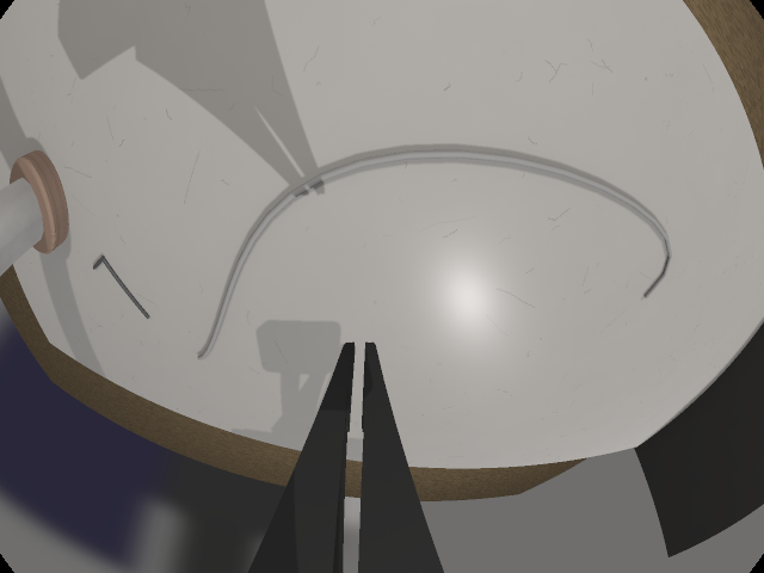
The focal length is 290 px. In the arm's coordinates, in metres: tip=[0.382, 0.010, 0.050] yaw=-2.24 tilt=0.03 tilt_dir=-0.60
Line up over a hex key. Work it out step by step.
Hex key: pixel (121, 283)
Spot straight below the gripper: (366, 269)
Offset right in the image ~ -0.199 m
Offset up in the image ~ -0.005 m
Image right, in the arm's axes = (cos(yaw), sin(yaw)) = (cos(-2.24), sin(-2.24)) = (-0.620, -0.784)
Image up, in the arm's axes = (-sin(yaw), cos(yaw)) = (0.784, -0.620)
Move = offset right * image right + offset up * image up = -0.199 * (-0.620, -0.784) + (-0.005) * (0.784, -0.620) = (0.119, 0.159) m
Target = tip + move = (0.382, 0.010) + (0.119, 0.159) = (0.501, 0.169) m
Distance to move = sqrt(0.119**2 + 0.159**2) = 0.199 m
Already lined up (within 0.02 m)? 0.199 >= 0.02, so no
